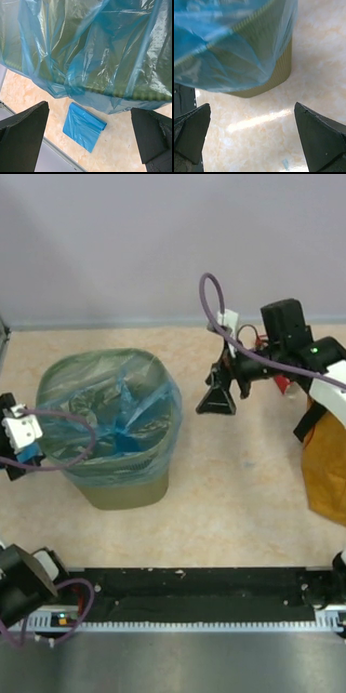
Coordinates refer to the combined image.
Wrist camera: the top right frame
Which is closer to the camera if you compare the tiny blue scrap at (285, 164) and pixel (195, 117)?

Pixel (195, 117)

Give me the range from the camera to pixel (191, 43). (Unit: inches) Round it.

6 inches

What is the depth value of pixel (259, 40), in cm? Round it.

15 centimetres

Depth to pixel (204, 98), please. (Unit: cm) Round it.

47 centimetres

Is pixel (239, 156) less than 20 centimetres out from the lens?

No

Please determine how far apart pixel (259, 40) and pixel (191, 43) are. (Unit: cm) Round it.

7 centimetres

